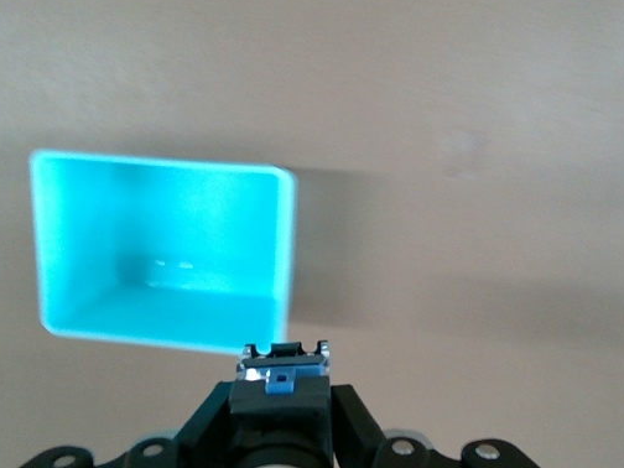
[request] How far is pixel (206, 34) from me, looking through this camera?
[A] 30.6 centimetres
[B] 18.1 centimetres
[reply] [A]
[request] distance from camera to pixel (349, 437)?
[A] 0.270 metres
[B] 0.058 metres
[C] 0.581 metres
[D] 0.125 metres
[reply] [D]
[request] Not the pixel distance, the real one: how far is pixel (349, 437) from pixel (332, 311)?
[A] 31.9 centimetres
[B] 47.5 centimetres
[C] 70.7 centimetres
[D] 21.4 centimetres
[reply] [D]
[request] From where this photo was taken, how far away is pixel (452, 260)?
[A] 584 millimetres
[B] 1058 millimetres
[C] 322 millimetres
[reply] [C]
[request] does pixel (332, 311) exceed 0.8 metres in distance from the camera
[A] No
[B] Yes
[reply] [A]
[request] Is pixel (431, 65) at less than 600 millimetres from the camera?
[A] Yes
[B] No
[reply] [A]
